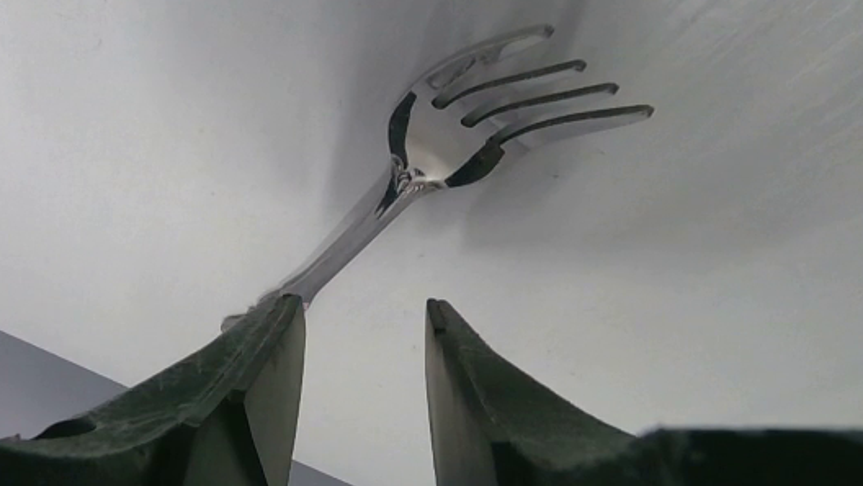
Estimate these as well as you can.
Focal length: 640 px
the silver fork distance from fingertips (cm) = 5.1
